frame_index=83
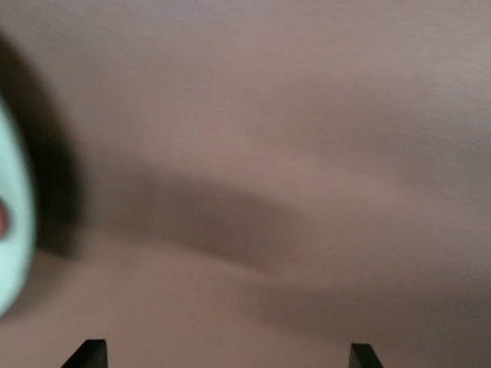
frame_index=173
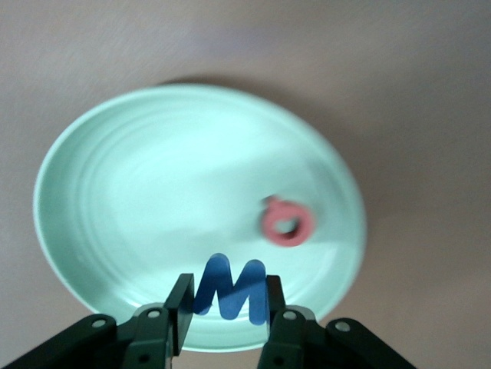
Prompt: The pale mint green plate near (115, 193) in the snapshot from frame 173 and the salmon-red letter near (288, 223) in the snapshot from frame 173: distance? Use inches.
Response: roughly 4.5 in

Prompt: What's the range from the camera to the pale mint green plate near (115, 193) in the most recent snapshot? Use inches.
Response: Roughly 7.6 in.

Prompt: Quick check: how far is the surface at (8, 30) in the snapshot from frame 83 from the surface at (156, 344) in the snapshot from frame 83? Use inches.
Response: My estimate is 7.1 in.

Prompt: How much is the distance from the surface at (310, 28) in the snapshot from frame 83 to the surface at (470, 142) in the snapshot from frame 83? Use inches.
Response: roughly 3.5 in

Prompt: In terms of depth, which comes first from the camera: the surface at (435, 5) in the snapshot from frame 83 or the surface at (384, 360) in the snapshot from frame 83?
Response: That would be the surface at (435, 5) in the snapshot from frame 83.

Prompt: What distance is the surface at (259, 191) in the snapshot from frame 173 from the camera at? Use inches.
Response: 7.4 in.

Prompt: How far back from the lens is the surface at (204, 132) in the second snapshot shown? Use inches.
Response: Roughly 6.8 in from the viewpoint.

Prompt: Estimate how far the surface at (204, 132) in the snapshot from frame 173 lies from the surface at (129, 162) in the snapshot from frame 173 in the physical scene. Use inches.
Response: About 2.1 in.

